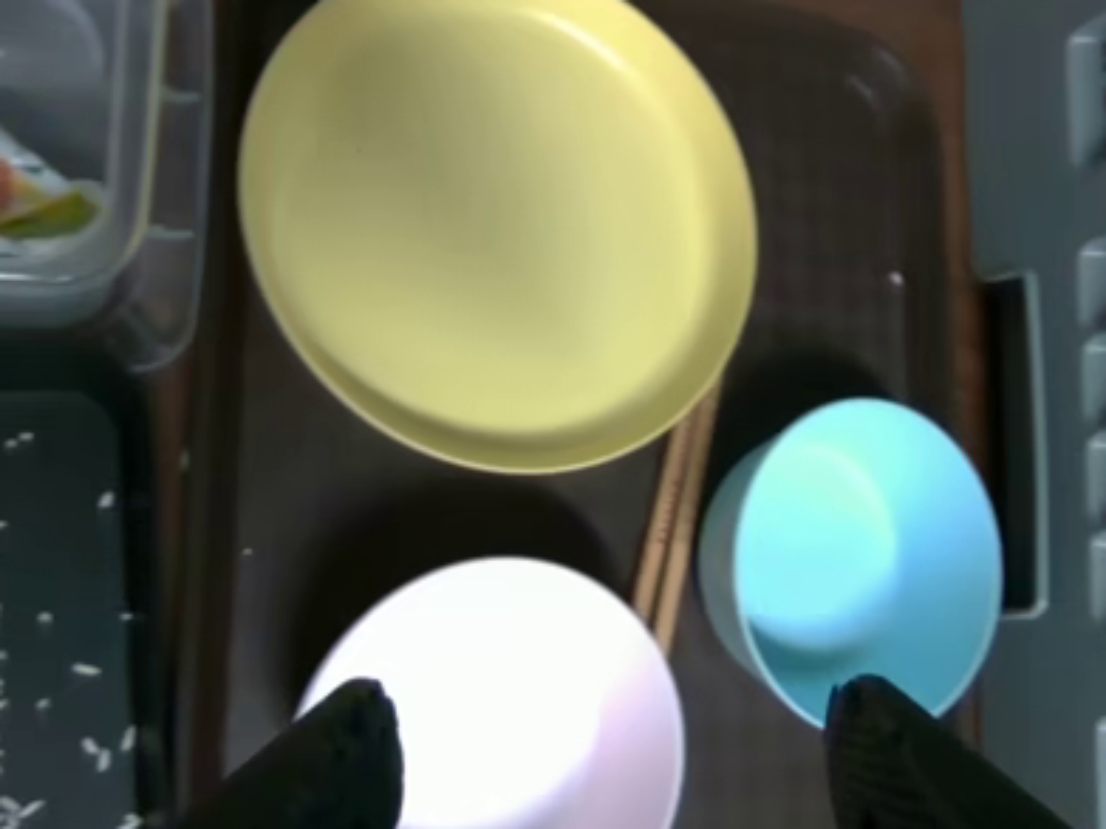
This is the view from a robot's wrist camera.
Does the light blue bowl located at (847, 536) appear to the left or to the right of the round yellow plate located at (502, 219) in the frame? Right.
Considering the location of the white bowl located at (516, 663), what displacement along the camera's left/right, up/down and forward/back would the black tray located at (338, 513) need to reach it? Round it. 6 cm to the right, 5 cm down and 0 cm forward.
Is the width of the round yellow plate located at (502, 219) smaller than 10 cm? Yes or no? No.
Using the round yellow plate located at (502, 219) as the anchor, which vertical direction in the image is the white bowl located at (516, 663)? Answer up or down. Down.
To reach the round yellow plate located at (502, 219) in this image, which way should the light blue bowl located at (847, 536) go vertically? Up.
